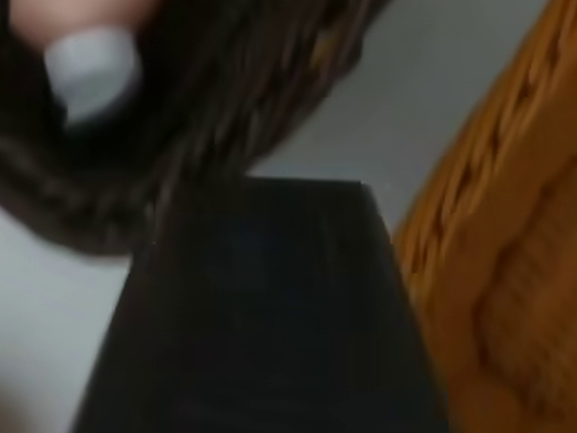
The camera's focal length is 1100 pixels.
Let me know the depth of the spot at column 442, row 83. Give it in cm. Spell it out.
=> Thirty-six centimetres
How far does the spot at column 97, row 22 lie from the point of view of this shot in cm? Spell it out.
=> Thirty-two centimetres
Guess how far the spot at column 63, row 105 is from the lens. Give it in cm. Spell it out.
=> Thirty-three centimetres
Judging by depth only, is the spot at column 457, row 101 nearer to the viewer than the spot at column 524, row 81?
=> No
